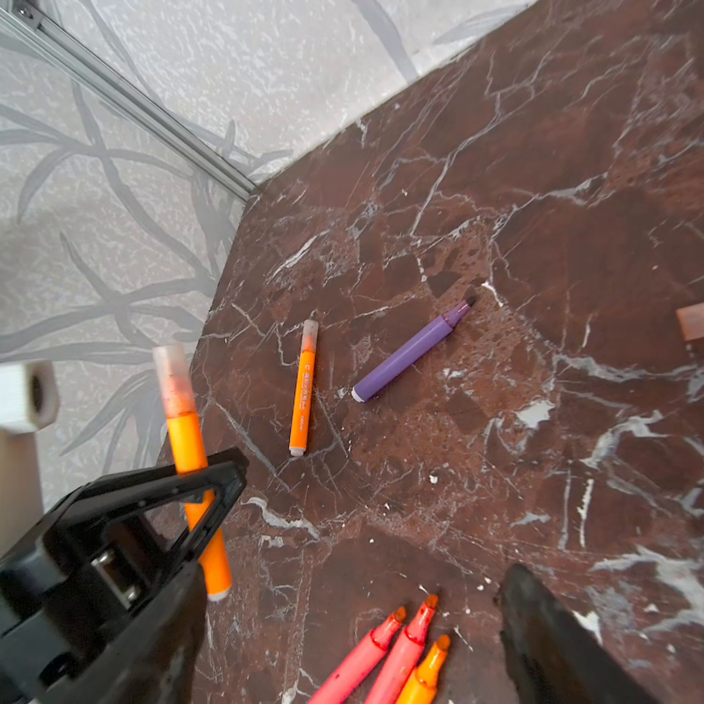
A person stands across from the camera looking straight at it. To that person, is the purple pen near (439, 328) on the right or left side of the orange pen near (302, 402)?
left
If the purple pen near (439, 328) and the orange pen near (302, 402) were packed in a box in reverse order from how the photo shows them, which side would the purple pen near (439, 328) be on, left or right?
left
